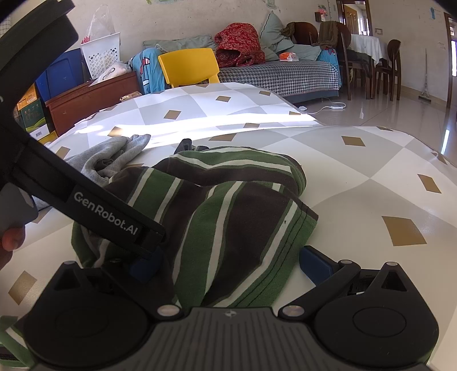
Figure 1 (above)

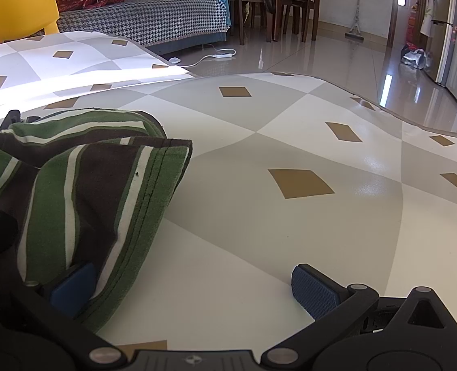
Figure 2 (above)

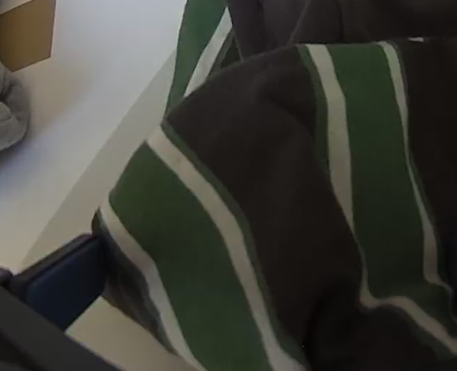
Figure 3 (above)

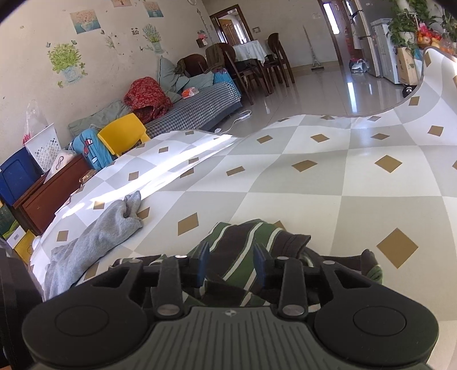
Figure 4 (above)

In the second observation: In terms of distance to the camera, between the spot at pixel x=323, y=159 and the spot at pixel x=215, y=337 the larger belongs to the spot at pixel x=323, y=159.
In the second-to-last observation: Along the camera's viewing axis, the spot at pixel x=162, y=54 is 0.21 metres out.
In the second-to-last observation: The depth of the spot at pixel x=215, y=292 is 0.12 metres.
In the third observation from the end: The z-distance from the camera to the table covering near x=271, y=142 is 0.33 metres.
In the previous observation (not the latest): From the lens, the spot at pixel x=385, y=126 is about 0.14 metres away.
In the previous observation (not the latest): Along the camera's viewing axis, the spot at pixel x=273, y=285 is 0.11 metres out.
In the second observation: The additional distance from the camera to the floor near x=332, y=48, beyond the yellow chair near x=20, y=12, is 1.92 metres.
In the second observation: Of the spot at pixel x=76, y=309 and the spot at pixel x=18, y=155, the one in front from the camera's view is the spot at pixel x=76, y=309.
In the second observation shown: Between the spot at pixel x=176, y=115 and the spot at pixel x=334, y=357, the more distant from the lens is the spot at pixel x=176, y=115.
